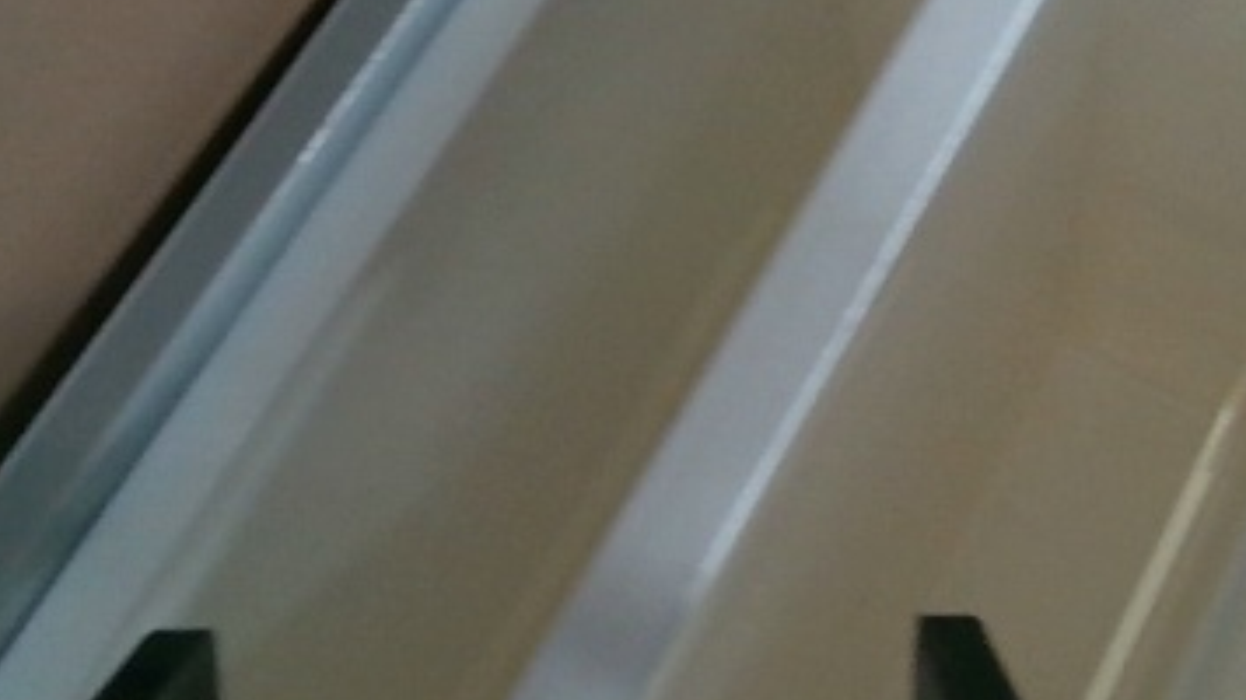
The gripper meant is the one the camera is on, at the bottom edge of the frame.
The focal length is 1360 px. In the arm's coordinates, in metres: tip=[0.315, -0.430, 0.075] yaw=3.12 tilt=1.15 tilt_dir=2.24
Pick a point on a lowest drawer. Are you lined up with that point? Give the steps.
Lowest drawer: pixel (544, 351)
Going straight down, the gripper lands at: (573, 668)
Error right in the picture ≈ 0.042 m, after correcting for the viewing angle (in raw pixels, the point is left of the landing spot)
Error up in the picture ≈ -0.019 m, after correcting for the viewing angle (in raw pixels, the point is above the landing spot)
Picture right, in the arm's axes = (cos(yaw), sin(yaw)) = (cos(3.12), sin(3.12)) = (-1.000, 0.022)
Picture up, in the arm's axes = (-sin(yaw), cos(yaw)) = (-0.022, -1.000)
Move = error right × picture right + error up × picture up = 0.042 × (-1.000, 0.022) + (-0.019) × (-0.022, -1.000) = (-0.042, 0.020) m
Goal = tip + move = (0.315, -0.430) + (-0.042, 0.020) = (0.273, -0.410) m
Distance to move = √((-0.042)² + 0.020²) = 0.047 m
Lined up (within 0.02 m)? 0.047 ≥ 0.02, so no
